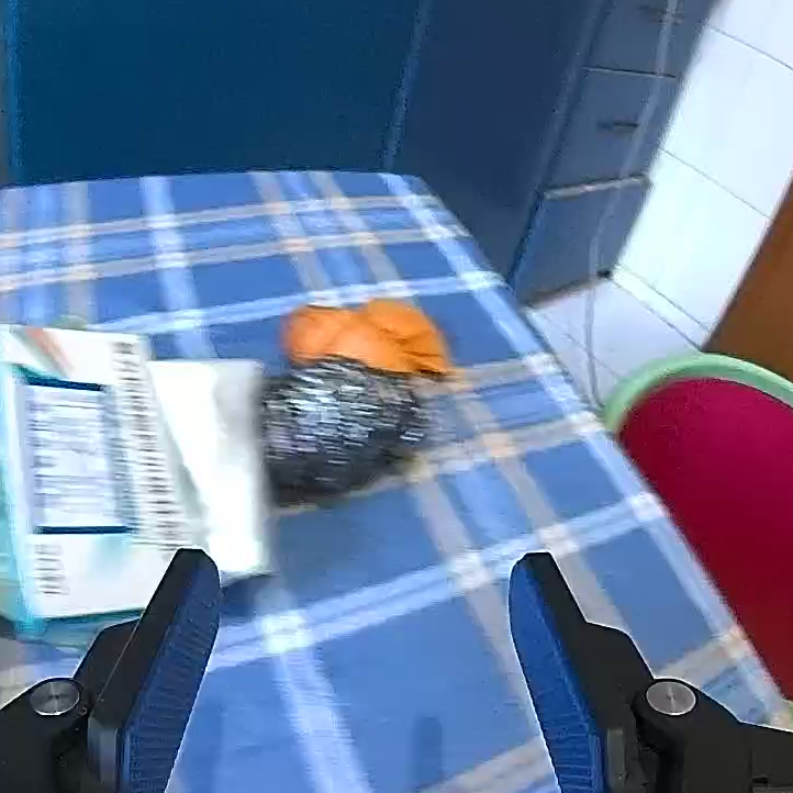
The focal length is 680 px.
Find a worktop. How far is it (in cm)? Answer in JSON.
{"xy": [365, 738], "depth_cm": 17.7}
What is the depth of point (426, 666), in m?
0.198
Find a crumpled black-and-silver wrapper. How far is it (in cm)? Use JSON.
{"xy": [343, 431], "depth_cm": 22.1}
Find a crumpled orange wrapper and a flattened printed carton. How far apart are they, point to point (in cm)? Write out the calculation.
Crumpled orange wrapper: at (370, 334), depth ≈ 27.0 cm
Flattened printed carton: at (107, 464), depth ≈ 17.3 cm
Difference in the image plane ≈ 8.3 cm
Depth difference = 27.0 - 17.3 = 9.7 cm
Total distance = √(difference in the image plane² + depth difference²) = √(8.3² + 9.7²) = 12.8 cm
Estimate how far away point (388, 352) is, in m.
0.268
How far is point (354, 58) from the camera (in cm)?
69.4
